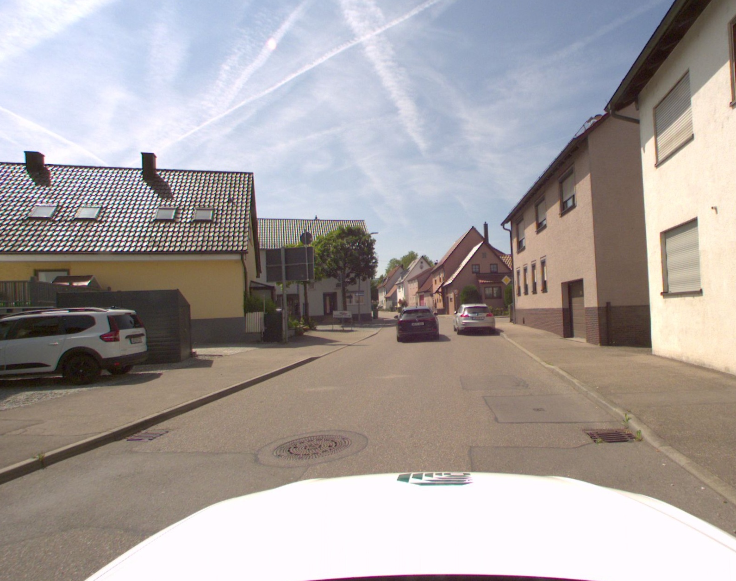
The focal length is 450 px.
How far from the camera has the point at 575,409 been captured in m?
5.81

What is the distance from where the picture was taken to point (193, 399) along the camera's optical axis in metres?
8.22

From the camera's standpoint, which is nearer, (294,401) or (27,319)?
(294,401)

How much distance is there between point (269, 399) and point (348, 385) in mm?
1507

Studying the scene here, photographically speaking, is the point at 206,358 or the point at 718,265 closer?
the point at 718,265

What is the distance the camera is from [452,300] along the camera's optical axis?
5066 cm

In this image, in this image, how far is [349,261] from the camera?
36.4 metres

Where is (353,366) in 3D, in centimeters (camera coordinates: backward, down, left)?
(-1179, 196, 29)

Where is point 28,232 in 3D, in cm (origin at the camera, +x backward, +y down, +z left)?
(-1959, -220, 1303)

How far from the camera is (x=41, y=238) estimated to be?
19.3 metres

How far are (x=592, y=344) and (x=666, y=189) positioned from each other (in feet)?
18.5

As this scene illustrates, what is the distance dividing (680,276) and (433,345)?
8.34 metres

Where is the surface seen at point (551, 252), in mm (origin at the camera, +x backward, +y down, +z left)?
(-17864, -1548, -7704)

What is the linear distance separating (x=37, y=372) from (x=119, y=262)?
997 centimetres

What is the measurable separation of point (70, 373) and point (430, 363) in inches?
314

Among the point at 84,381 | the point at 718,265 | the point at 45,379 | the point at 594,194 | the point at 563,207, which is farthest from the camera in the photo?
the point at 563,207

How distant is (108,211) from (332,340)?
10919mm

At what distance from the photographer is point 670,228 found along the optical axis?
29.8ft

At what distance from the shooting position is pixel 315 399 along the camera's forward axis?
770 centimetres

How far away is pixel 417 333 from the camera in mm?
17803

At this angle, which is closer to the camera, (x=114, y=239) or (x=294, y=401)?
(x=294, y=401)

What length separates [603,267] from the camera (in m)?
13.2

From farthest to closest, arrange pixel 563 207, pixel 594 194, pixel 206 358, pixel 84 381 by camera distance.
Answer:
pixel 563 207 → pixel 206 358 → pixel 594 194 → pixel 84 381
